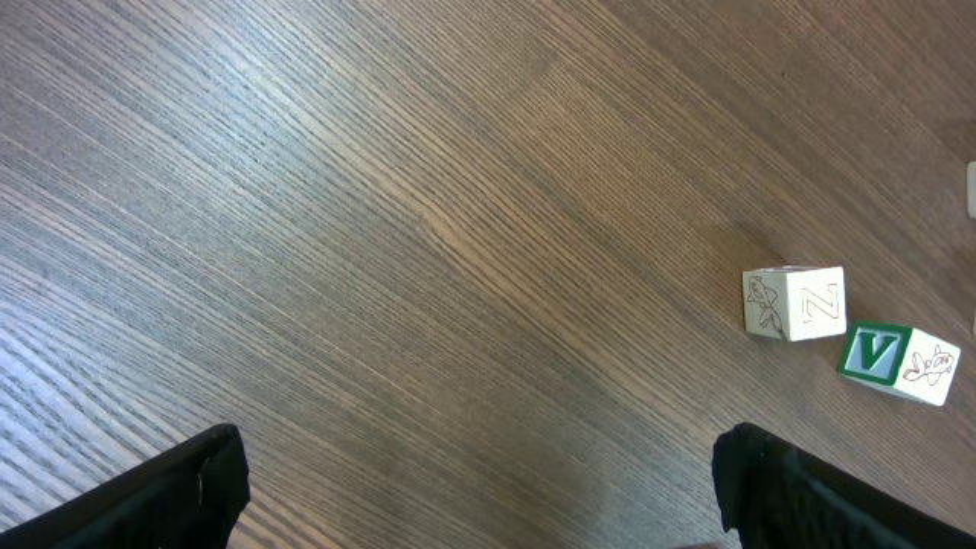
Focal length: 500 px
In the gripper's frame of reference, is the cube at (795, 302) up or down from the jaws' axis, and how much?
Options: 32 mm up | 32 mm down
32 mm down
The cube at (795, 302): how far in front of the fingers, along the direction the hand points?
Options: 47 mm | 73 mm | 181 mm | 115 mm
115 mm
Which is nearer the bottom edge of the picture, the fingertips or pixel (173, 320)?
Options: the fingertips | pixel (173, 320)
the fingertips
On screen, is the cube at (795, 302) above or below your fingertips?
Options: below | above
above
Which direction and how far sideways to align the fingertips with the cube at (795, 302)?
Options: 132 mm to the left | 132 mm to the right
132 mm to the right
